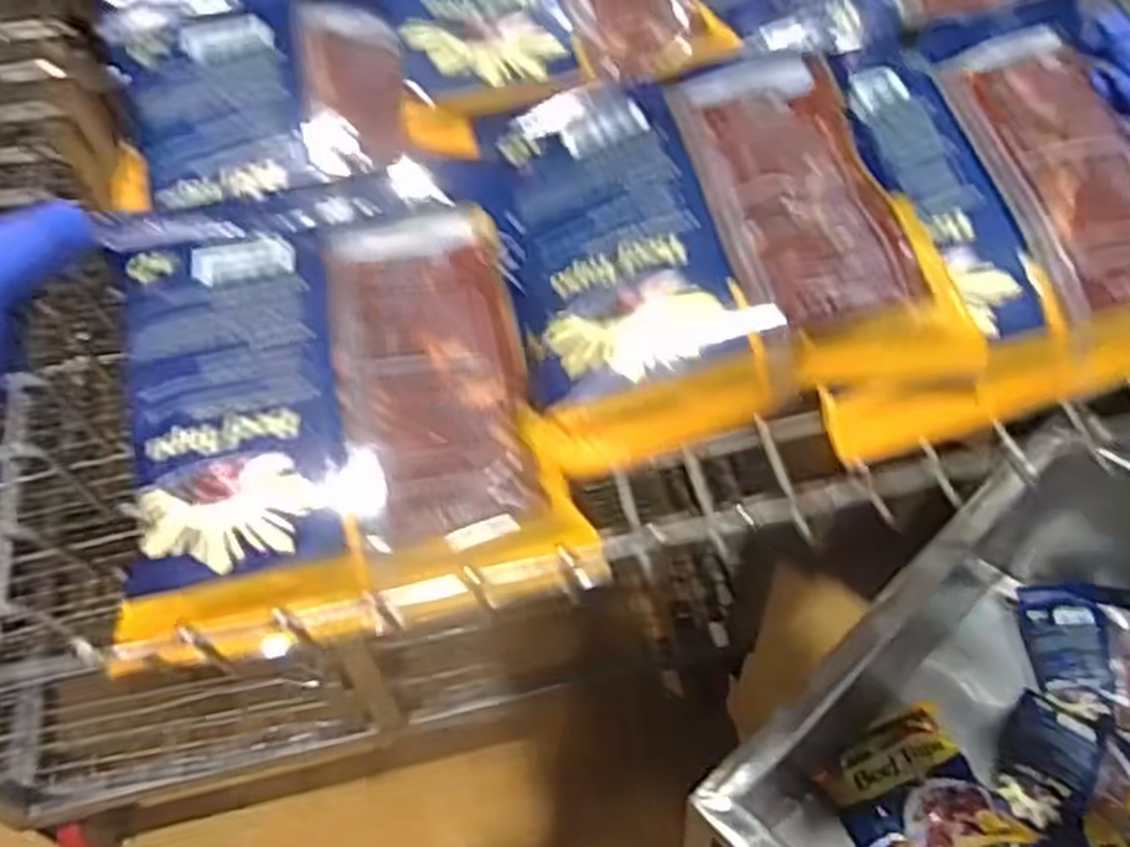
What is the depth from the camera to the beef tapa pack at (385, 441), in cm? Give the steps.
Opposite edges: (132, 563), (605, 563)
True size across the line of sight ≈ 15.4 cm
Size in pixels = 605 - 132 = 473 px
Focal length ≈ 950 px
Depth = focal length * true size / size in pixels = 950 * 15.4 / 473 = 30.9 cm
